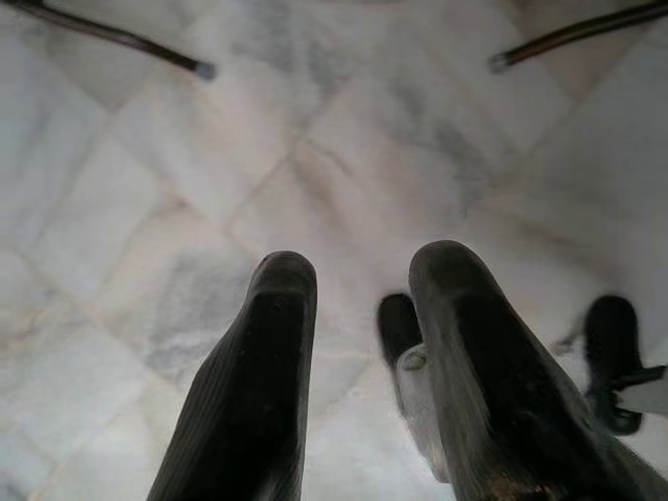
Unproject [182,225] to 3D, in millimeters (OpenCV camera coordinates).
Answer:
(-252, -43, 677)

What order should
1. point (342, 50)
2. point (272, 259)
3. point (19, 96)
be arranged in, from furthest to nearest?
point (19, 96) > point (342, 50) > point (272, 259)

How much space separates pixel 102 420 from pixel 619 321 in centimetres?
80.3

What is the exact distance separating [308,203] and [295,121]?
0.130 meters

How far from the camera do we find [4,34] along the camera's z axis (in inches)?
31.70

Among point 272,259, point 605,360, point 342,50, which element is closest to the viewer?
point 272,259

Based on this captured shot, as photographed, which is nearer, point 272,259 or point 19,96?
point 272,259

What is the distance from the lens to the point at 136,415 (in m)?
0.680

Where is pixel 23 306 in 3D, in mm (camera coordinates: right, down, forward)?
(-532, 89, 707)

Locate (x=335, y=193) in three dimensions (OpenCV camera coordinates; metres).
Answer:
(-0.006, -0.091, 0.654)

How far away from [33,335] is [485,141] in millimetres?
795

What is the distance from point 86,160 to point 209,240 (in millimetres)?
266

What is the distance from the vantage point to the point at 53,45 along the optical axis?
2.568 ft

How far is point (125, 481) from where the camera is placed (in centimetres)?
68.1

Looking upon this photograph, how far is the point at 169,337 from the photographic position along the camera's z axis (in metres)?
0.676

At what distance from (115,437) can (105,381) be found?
9.2cm

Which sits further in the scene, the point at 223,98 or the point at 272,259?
the point at 223,98

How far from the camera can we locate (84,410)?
27.19 inches

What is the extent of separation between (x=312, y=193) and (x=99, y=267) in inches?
14.65

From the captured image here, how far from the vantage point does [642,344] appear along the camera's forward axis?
1.993 ft

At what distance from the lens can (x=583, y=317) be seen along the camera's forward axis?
2.031 ft

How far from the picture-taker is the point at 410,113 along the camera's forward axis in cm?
64.5
